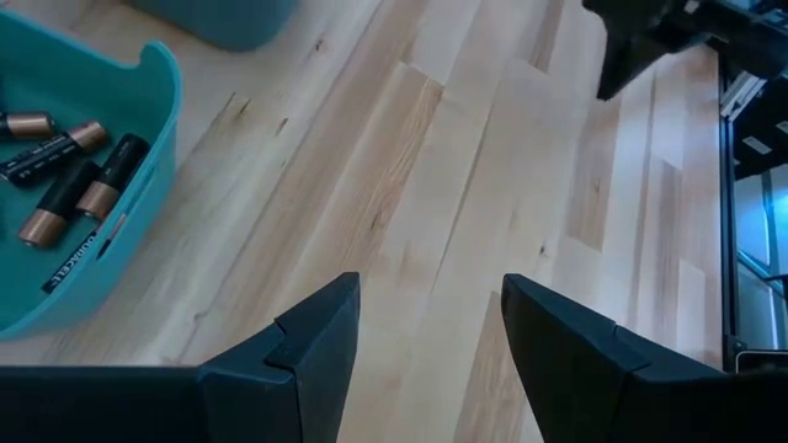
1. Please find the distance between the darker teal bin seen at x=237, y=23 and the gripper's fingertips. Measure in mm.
The darker teal bin seen at x=237, y=23 is 219mm away.
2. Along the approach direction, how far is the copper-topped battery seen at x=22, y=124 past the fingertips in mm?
110mm forward.
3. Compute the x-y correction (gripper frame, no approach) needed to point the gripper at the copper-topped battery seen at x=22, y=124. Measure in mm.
Shift 201mm left and 35mm up.
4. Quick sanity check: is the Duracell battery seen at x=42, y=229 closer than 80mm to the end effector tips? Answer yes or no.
no
